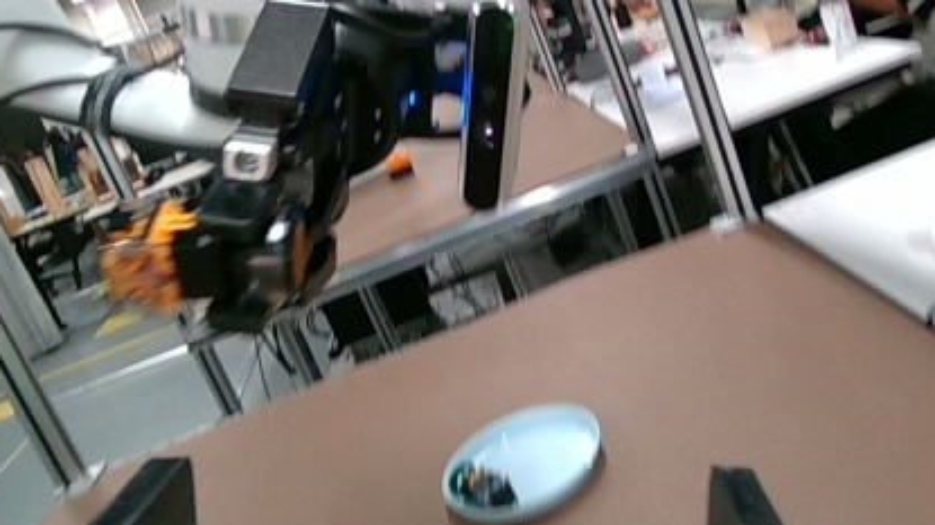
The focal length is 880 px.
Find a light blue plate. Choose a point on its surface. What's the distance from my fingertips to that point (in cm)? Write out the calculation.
Where the fingertips would meet: pixel (459, 483), depth ≈ 16.4 cm
Light blue plate: pixel (544, 449), depth ≈ 91.5 cm
Ahead = object depth - fingertip depth = 91.5 - 16.4 = 75.1 cm
Right of the fingertips ≈ 3.9 cm
Down from the fingertips ≈ 23.8 cm
Distance = √(ahead² + right² + down²) = √(75.1² + 3.9² + 23.8²) = 78.9 cm
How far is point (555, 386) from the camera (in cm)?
110.4
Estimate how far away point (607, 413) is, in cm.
100.2
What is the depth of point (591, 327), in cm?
123.2
